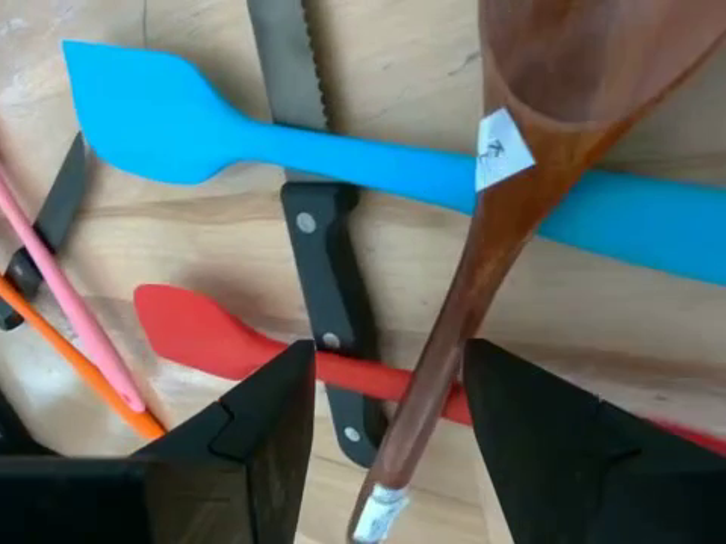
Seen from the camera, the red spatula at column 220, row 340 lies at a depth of 17.1 cm.
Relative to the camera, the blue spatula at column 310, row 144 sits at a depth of 12.0 cm.
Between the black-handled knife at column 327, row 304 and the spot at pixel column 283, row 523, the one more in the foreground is the spot at pixel column 283, row 523.
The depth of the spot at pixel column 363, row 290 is 14.6 cm.
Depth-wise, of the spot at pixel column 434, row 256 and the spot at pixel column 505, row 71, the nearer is the spot at pixel column 505, row 71.
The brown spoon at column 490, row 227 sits 9.7 cm from the camera.
